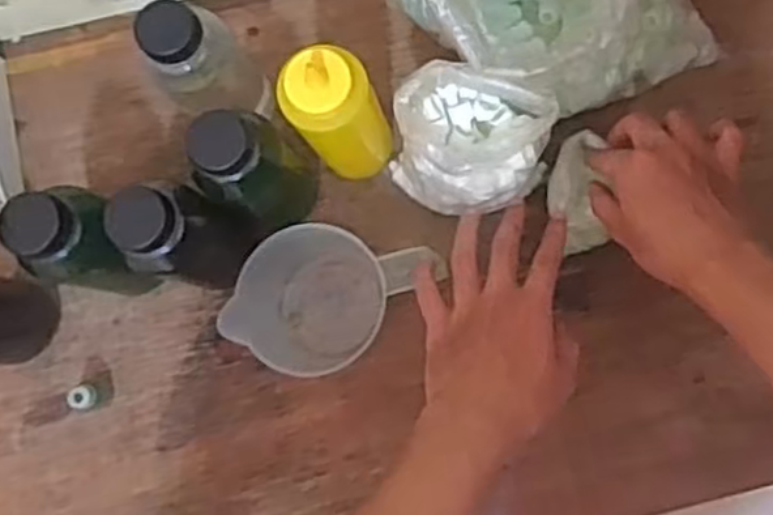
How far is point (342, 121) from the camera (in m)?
0.63
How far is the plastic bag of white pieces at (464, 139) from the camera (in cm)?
68.4
